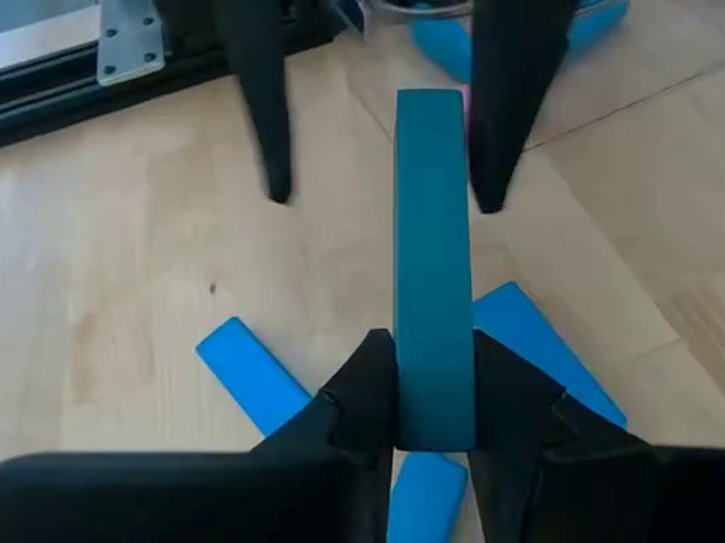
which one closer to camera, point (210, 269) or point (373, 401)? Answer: point (373, 401)
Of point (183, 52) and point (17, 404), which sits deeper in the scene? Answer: point (183, 52)
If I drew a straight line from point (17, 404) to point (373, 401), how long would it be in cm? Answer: 25
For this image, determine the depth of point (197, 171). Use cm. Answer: 32
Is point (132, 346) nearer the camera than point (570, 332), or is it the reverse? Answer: point (570, 332)
